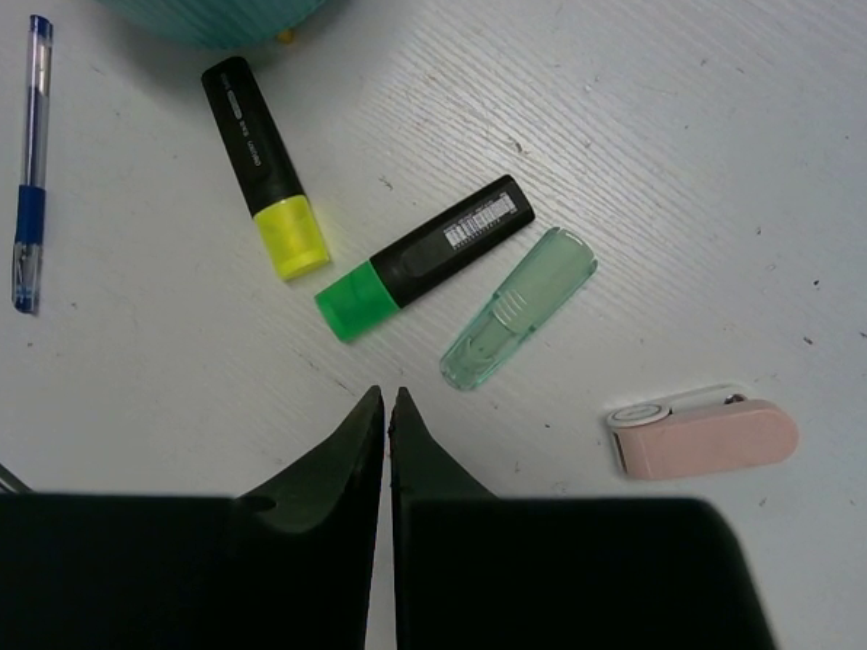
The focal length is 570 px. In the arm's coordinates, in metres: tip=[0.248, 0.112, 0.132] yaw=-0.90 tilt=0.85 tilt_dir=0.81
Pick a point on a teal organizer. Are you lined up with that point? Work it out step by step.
Teal organizer: at (197, 12)
Spot straight below the gripper: (438, 361)
Error right in the image ≈ -0.088 m
Error up in the image ≈ 0.138 m
Image right, in the arm's axes = (cos(yaw), sin(yaw)) = (cos(-0.90), sin(-0.90)) = (0.622, -0.783)
Image up, in the arm's axes = (-sin(yaw), cos(yaw)) = (0.783, 0.622)
Move = error right · image right + error up · image up = -0.088 · (0.622, -0.783) + 0.138 · (0.783, 0.622) = (0.053, 0.155) m
Target = tip + move = (0.248, 0.112) + (0.053, 0.155) = (0.301, 0.267) m
Distance to move = √(0.053² + 0.155²) = 0.164 m
Lined up (within 0.02 m)? 0.164 ≥ 0.02, so no
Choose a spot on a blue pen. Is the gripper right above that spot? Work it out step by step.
Blue pen: at (31, 194)
Spot straight below the gripper: (438, 361)
Error right in the image ≈ -0.211 m
Error up in the image ≈ 0.081 m
Image right, in the arm's axes = (cos(yaw), sin(yaw)) = (cos(-0.90), sin(-0.90)) = (0.622, -0.783)
Image up, in the arm's axes = (-sin(yaw), cos(yaw)) = (0.783, 0.622)
Move = error right · image right + error up · image up = -0.211 · (0.622, -0.783) + 0.081 · (0.783, 0.622) = (-0.068, 0.216) m
Target = tip + move = (0.248, 0.112) + (-0.068, 0.216) = (0.180, 0.328) m
Distance to move = √((-0.068)² + 0.216²) = 0.226 m
Lined up (within 0.02 m)? 0.226 ≥ 0.02, so no
